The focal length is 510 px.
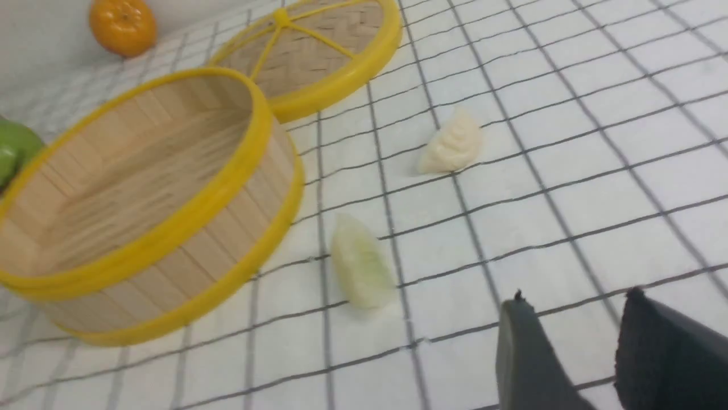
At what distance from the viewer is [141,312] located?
33.0 cm

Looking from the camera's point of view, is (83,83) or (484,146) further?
(83,83)

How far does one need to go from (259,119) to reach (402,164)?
0.347ft

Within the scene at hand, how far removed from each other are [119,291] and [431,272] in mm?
189

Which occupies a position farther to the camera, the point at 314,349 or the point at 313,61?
the point at 313,61

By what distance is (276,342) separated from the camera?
12.00 inches

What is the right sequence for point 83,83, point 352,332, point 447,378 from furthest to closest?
point 83,83 > point 352,332 > point 447,378

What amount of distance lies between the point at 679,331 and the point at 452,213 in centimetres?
23.2

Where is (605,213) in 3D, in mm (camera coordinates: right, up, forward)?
(127, 1, 285)

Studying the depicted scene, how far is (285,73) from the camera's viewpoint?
47.6 cm

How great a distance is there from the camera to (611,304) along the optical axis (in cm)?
24.7

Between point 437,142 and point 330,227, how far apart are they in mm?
93

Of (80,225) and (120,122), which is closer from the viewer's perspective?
(80,225)

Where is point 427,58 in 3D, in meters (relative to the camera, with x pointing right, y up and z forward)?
(0.048, 0.141, 0.466)

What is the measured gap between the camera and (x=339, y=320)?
0.979 feet

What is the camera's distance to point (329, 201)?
0.376 metres

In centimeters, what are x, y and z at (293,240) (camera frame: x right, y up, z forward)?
(-5.7, -1.8, 36.0)

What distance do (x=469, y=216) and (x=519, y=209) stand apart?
0.030m

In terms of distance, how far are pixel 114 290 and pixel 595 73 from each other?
1.157 ft

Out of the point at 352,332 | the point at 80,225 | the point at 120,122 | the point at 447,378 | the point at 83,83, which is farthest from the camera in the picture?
the point at 83,83

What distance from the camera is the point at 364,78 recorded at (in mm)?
468

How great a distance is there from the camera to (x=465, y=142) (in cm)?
34.6

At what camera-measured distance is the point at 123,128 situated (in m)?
0.454
